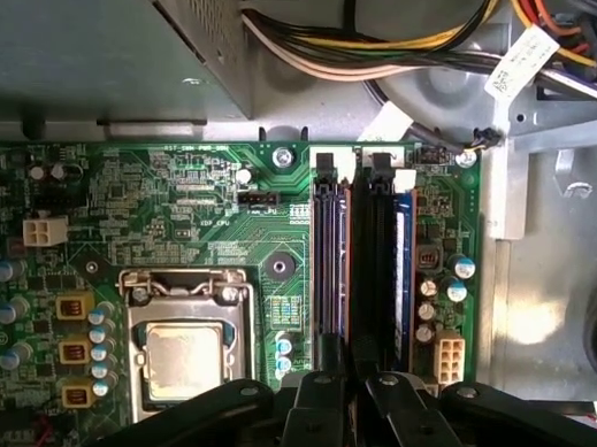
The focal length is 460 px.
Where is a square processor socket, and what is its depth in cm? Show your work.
Position in the image: (184, 368)
Edge pixels: (146, 362), (223, 362)
Size in pixels = 223 - 146 = 77 px
Actual size: about 3.1 cm
Distance = focal length * actual size / size in pixels = 460 * 3.1 / 77 = 18.5 cm
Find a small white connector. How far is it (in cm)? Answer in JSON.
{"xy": [46, 231], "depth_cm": 16.9}
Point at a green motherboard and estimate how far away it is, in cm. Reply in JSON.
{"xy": [122, 277], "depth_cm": 17.9}
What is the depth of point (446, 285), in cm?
17.8
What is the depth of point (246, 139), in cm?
18.5
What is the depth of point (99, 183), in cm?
17.7
